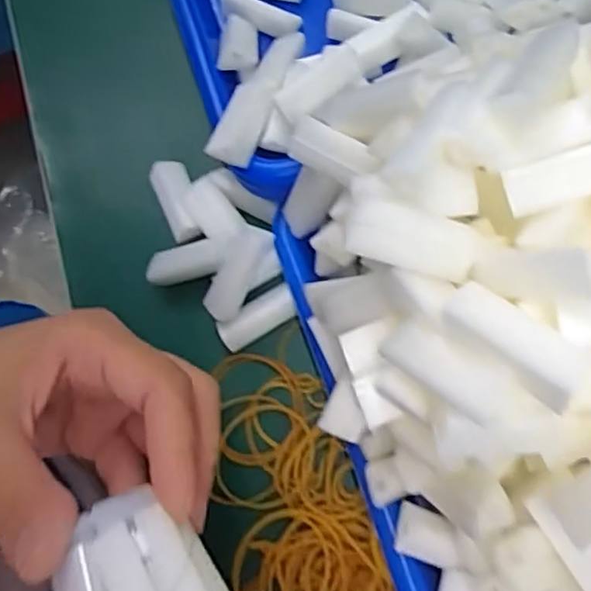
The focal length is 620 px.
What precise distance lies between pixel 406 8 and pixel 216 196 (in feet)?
0.469

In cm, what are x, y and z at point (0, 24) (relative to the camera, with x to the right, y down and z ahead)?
(-41.8, -39.3, 89.2)

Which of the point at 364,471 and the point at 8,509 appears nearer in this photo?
the point at 8,509

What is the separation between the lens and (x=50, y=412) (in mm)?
278

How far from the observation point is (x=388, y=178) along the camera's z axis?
0.700 feet

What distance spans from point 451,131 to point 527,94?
1.15 inches

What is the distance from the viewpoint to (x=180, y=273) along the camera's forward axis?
1.090 ft

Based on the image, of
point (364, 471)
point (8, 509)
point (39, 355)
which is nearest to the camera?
point (8, 509)

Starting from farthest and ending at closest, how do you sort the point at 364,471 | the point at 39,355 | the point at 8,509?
1. the point at 364,471
2. the point at 39,355
3. the point at 8,509

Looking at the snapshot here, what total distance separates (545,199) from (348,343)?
3.60 inches

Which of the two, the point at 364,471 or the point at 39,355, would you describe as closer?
the point at 39,355

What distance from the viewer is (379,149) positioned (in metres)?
0.227

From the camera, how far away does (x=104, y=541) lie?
8.22 inches

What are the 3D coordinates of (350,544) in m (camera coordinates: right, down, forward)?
(0.027, 0.104, 0.293)

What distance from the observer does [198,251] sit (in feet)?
1.094

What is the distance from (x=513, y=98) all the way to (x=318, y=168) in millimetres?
94

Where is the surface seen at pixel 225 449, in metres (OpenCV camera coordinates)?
(-0.030, 0.069, 0.320)

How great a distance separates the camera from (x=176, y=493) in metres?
0.218

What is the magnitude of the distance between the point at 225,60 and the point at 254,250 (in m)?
0.101

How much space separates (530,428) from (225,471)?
161 mm

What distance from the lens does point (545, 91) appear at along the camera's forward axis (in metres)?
0.198

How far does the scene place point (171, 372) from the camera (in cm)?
23.3
